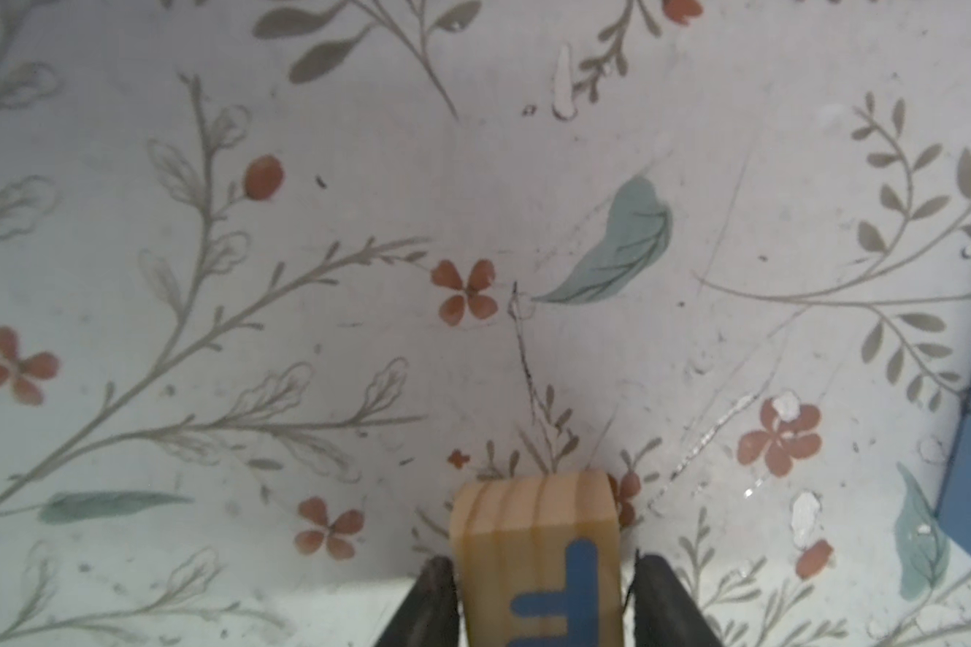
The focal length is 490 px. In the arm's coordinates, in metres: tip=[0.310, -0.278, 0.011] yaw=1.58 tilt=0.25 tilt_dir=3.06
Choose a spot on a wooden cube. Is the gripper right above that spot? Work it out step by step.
Wooden cube: pixel (536, 532)
Going straight down, the gripper lands at: (548, 589)
Error right in the picture ≈ -0.002 m
Error up in the picture ≈ 0.014 m
Picture right, in the arm's axes = (cos(yaw), sin(yaw)) = (cos(1.58), sin(1.58)) = (-0.009, 1.000)
Picture up, in the arm's axes = (-sin(yaw), cos(yaw)) = (-1.000, -0.009)
Move = error right × picture right + error up × picture up = -0.002 × (-0.009, 1.000) + 0.014 × (-1.000, -0.009) = (-0.014, -0.002) m
Goal = tip + move = (0.310, -0.278) + (-0.014, -0.002) = (0.296, -0.280) m
Distance to move = √((-0.014)² + (-0.002)²) = 0.014 m
Lined up (within 0.02 m)? 0.014 < 0.02, so yes
